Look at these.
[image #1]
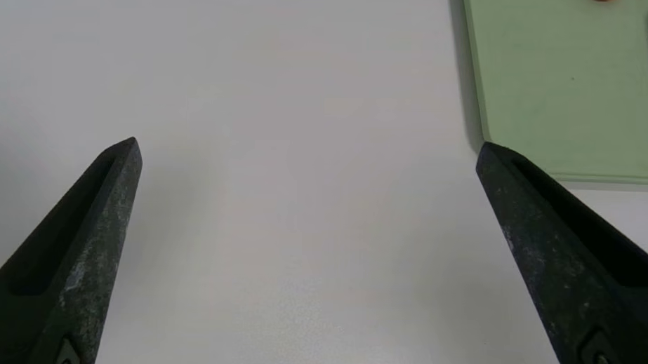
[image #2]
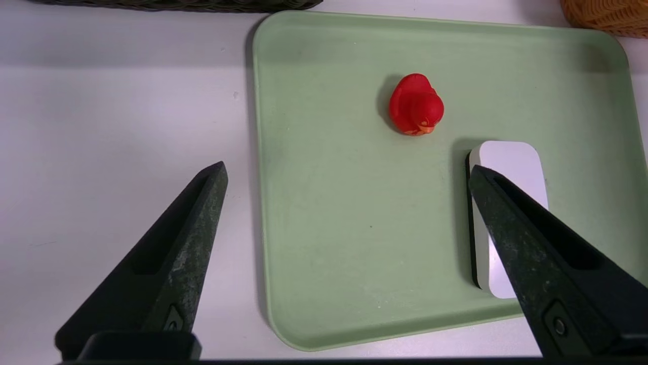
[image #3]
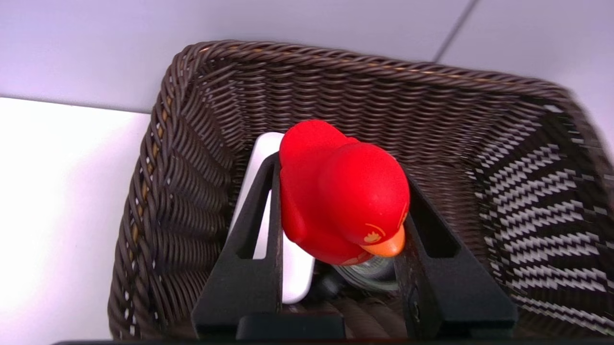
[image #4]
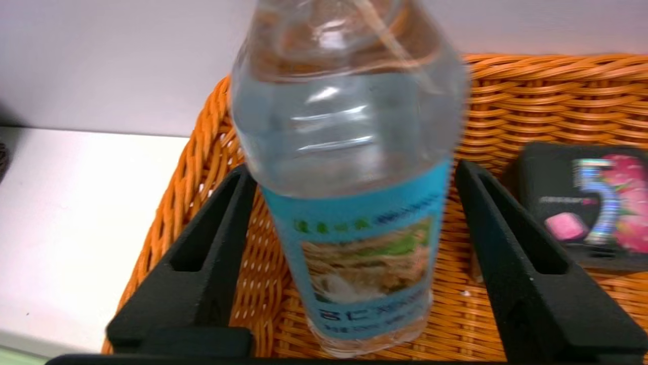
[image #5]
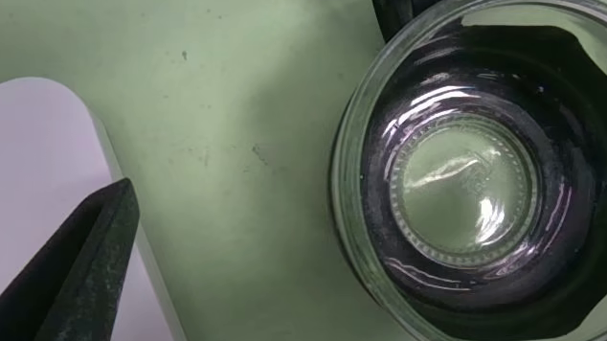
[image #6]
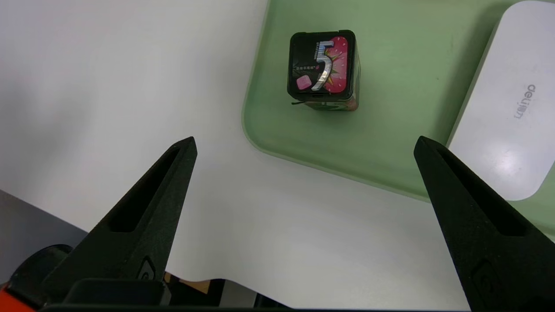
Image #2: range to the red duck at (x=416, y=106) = 10.0 inches
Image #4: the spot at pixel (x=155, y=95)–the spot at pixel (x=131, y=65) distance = 1.1 inches
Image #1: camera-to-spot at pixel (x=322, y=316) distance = 10.8 inches
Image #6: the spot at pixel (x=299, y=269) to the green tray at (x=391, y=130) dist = 6.1 inches
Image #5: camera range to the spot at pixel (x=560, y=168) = 6.1 inches
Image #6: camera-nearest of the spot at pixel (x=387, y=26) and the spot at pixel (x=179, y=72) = the spot at pixel (x=387, y=26)
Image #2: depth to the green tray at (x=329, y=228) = 10.3 inches
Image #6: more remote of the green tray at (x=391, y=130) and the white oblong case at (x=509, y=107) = the green tray
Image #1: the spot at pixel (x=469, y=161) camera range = 13.0 inches
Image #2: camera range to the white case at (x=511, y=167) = 10.7 inches
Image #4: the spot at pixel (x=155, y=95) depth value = 8.8 inches
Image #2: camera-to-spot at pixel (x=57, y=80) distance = 9.3 inches
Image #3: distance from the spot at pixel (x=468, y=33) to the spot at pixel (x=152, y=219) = 8.9 inches
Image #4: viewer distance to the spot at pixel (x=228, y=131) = 6.3 inches
